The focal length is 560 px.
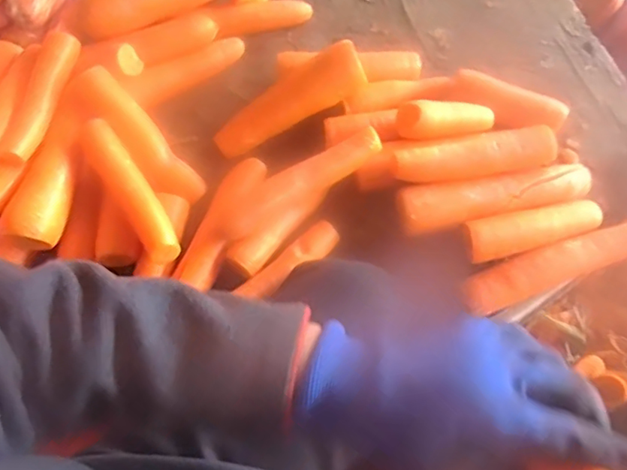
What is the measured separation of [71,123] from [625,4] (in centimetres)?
78.3

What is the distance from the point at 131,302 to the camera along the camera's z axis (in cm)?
29.8

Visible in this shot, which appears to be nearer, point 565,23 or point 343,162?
point 343,162

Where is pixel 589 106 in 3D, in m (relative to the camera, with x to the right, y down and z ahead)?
(0.339, -0.157, 0.671)

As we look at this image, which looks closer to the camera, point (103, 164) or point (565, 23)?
point (103, 164)

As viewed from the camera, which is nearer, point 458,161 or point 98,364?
point 98,364

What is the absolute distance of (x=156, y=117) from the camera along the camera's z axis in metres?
0.685

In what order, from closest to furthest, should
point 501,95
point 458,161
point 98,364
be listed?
point 98,364, point 458,161, point 501,95

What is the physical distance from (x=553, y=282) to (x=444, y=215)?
0.136 meters

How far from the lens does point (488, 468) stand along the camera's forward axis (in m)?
0.256

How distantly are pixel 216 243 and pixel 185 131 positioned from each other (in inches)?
7.17

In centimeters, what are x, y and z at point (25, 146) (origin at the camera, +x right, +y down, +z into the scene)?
(-29.8, -9.2, 59.5)

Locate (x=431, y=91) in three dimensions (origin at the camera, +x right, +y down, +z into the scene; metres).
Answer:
(0.144, -0.174, 0.673)

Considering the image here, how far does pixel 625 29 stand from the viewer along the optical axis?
32.45 inches

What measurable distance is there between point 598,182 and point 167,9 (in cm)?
55.9

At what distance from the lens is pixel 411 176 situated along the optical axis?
581mm

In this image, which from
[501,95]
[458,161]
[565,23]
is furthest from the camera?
[565,23]

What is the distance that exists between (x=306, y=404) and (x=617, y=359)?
0.504 m

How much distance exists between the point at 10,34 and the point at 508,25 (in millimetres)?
630

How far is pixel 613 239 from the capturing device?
57.7 cm

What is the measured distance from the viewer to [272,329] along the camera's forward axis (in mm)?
294

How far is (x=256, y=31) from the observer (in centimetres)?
74.3

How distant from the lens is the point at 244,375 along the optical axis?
0.280 metres
